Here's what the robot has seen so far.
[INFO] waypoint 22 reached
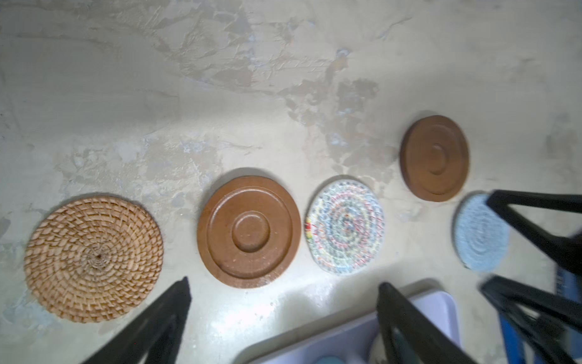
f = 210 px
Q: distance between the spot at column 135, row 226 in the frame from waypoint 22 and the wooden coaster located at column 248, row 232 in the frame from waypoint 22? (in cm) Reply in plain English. The spot at column 135, row 226 in the frame from waypoint 22 and the wooden coaster located at column 248, row 232 in the frame from waypoint 22 sit about 10.3cm from each other.
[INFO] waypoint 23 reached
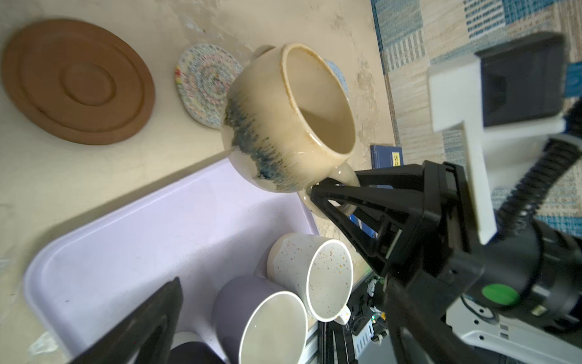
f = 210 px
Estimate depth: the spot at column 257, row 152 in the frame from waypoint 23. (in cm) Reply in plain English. The distance between the camera and the spot at column 257, row 152 in the frame from waypoint 23 comes out to 13.9cm.
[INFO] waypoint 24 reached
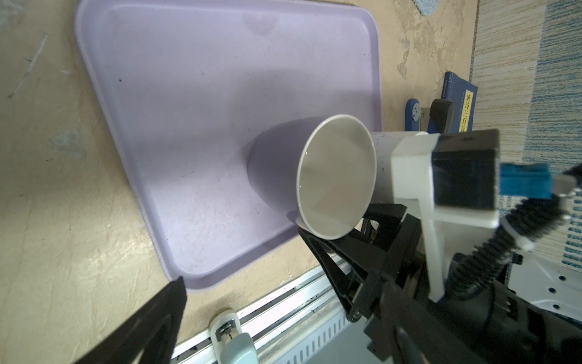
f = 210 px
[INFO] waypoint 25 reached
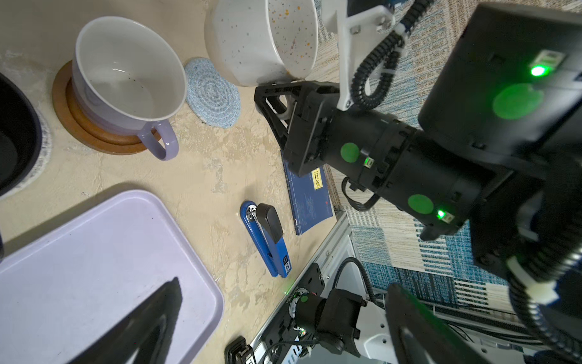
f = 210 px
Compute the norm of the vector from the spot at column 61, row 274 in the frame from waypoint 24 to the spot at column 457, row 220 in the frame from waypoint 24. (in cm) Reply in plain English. The vector from the spot at column 61, row 274 in the frame from waypoint 24 to the spot at column 457, row 220 in the frame from waypoint 24 has a length of 24.6cm.
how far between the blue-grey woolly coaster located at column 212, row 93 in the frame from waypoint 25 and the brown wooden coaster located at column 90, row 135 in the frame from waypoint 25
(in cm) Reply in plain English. distance from the blue-grey woolly coaster located at column 212, row 93 in the frame from waypoint 25 to the brown wooden coaster located at column 90, row 135 in the frame from waypoint 25 is roughly 17.2cm
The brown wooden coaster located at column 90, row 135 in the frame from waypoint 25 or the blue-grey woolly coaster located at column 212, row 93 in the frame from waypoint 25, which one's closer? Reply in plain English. Of the brown wooden coaster located at column 90, row 135 in the frame from waypoint 25 and the blue-grey woolly coaster located at column 212, row 93 in the frame from waypoint 25, the one nearer the lens is the brown wooden coaster.
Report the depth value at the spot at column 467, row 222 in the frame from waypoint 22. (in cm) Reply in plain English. Relative to the camera, the spot at column 467, row 222 in the frame from waypoint 22 sits at a depth of 30.5cm.
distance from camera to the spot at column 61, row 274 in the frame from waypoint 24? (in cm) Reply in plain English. The distance from the camera to the spot at column 61, row 274 in the frame from waypoint 24 is 13.9cm.
